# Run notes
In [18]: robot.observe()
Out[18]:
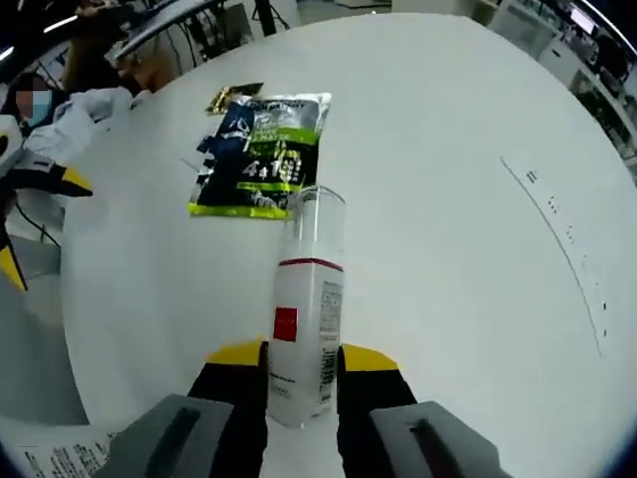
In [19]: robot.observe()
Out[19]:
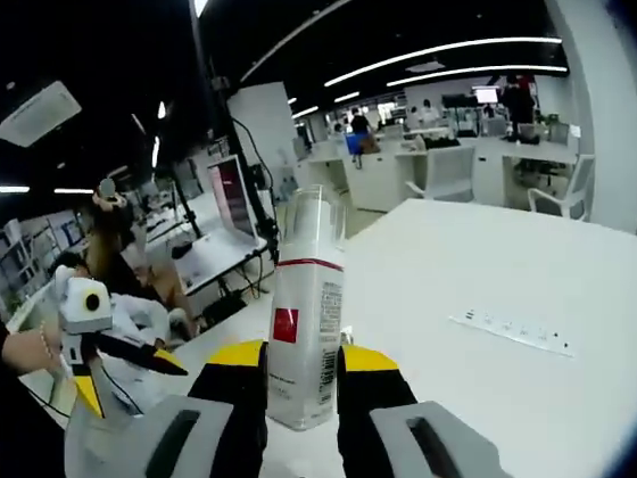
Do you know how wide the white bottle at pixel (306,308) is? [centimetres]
3.1cm.

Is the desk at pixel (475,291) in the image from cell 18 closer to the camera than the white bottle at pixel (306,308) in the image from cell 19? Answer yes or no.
No.

